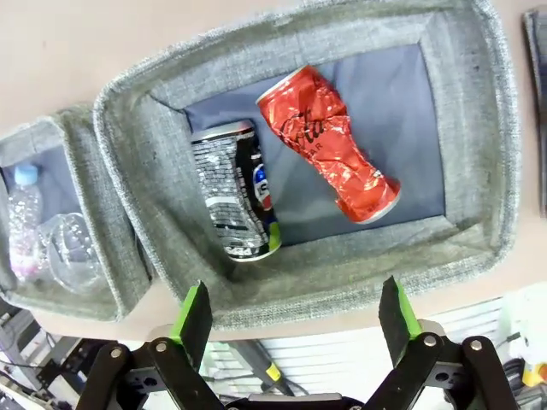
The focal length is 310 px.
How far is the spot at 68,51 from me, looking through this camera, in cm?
25.6 centimetres.
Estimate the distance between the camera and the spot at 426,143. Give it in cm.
24.5 centimetres.
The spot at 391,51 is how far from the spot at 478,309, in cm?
49.8 centimetres.
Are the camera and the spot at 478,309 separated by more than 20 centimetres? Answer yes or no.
Yes.
